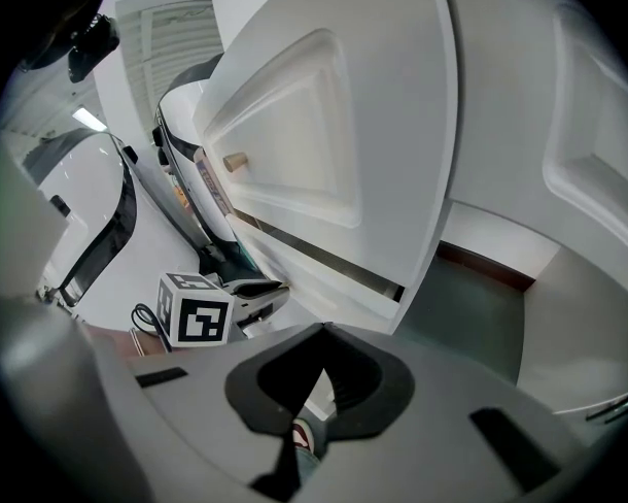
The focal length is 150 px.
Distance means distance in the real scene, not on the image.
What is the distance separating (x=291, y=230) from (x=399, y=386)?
0.183 meters

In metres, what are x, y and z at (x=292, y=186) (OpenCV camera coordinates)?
(-0.020, -0.061, 0.138)

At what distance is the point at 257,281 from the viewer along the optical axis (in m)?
0.282

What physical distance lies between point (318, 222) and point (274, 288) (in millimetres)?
194

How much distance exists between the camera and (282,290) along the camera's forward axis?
0.273 meters

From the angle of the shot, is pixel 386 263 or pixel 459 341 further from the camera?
pixel 459 341

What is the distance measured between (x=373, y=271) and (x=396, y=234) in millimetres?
50

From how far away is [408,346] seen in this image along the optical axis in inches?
2.62

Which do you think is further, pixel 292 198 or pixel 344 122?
pixel 292 198

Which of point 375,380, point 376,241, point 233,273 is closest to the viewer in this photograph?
point 375,380

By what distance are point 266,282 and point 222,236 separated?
656mm

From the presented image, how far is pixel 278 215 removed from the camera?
20.0cm

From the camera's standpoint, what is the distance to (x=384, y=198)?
83 mm

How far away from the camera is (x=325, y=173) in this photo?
10.2 centimetres

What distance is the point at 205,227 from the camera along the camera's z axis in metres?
0.924

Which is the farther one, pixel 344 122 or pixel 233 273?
pixel 233 273

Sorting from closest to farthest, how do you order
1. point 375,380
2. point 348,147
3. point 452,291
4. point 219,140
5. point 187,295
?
point 375,380
point 348,147
point 187,295
point 219,140
point 452,291

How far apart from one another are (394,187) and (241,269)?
3.457 feet

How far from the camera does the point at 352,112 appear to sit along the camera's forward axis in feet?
0.202

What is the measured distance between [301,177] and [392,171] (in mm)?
77

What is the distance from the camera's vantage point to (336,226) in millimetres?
131

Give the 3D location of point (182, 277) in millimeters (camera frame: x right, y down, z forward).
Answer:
(-161, 32, 161)

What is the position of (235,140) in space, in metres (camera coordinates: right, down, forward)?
(-0.096, -0.131, 0.153)
